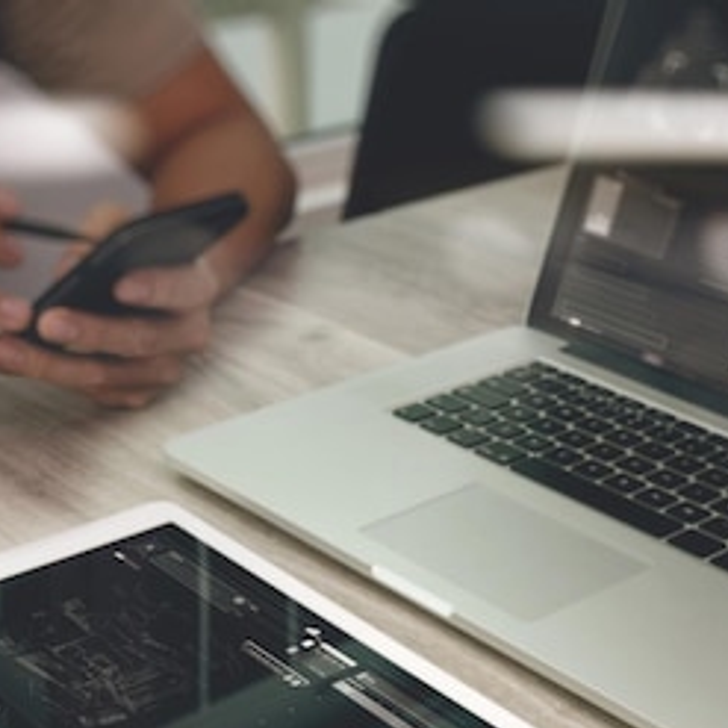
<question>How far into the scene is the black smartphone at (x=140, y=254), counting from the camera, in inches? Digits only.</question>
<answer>46.3</answer>
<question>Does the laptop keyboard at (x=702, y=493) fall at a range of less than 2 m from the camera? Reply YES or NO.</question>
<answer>YES</answer>
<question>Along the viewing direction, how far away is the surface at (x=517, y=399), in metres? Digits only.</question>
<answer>1.143</answer>
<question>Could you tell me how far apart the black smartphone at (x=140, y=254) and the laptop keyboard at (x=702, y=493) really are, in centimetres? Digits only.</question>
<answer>29.2</answer>
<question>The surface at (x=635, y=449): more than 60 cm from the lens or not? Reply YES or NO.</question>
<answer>YES</answer>
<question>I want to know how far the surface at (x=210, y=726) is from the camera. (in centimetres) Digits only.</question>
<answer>93.0</answer>
